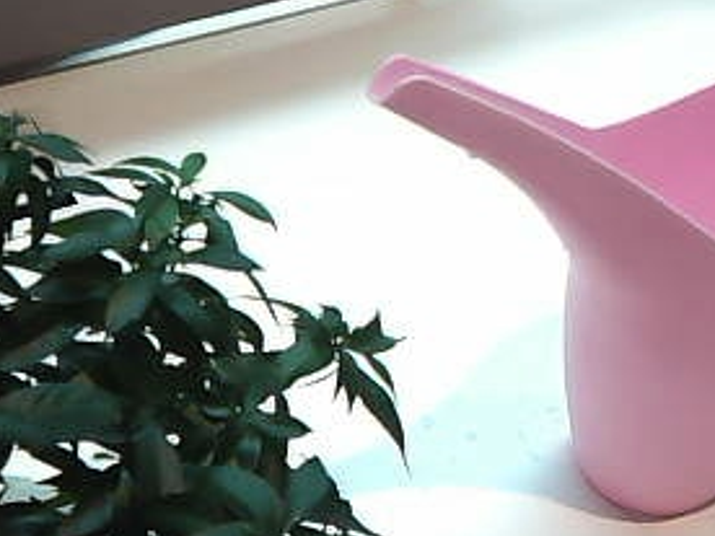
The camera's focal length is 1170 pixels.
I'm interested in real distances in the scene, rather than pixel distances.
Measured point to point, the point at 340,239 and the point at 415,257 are 4.8cm apart.
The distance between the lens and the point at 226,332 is 30.9cm.
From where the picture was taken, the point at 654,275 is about 44.4cm away.
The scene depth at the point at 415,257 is 72.4cm.
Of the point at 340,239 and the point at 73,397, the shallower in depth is the point at 73,397.
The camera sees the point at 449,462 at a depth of 61.4cm.
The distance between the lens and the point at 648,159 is 51.0cm.
